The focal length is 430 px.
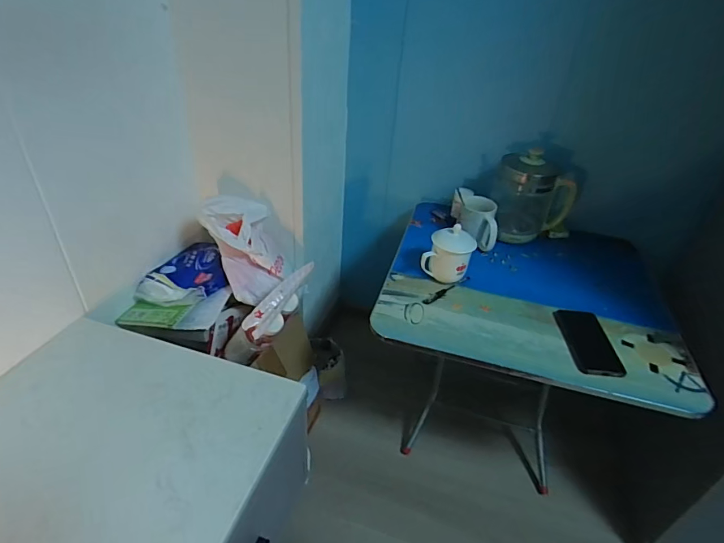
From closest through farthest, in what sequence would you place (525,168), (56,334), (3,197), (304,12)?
(3,197)
(56,334)
(304,12)
(525,168)

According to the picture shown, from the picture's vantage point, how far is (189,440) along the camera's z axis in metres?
0.69

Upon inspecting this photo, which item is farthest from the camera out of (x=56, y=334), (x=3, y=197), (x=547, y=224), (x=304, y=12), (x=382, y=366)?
(x=382, y=366)

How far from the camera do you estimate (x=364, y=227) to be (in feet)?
4.88

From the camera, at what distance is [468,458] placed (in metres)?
1.23

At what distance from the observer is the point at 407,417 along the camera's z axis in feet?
4.24

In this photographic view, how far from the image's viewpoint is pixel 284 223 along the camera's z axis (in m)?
1.16

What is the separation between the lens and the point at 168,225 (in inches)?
43.02

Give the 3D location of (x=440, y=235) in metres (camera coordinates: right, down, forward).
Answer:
(0.171, -0.080, 0.935)

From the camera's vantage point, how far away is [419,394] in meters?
1.30

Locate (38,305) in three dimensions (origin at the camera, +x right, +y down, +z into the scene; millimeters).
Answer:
(-607, 64, 803)

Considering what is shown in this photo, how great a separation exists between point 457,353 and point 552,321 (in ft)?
0.90

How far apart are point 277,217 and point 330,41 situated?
46.0 centimetres

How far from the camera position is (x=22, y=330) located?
30.94 inches

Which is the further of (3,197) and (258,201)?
(258,201)

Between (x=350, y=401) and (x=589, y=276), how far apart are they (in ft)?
2.52

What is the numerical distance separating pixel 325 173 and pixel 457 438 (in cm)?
89.2

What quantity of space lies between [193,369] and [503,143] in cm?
95.7

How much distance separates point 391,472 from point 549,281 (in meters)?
0.68

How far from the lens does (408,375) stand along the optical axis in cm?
132.2

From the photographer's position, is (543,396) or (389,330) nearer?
(389,330)

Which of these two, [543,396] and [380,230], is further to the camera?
[380,230]

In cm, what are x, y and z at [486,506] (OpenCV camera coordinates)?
(33.2, 62.5, 113.9)
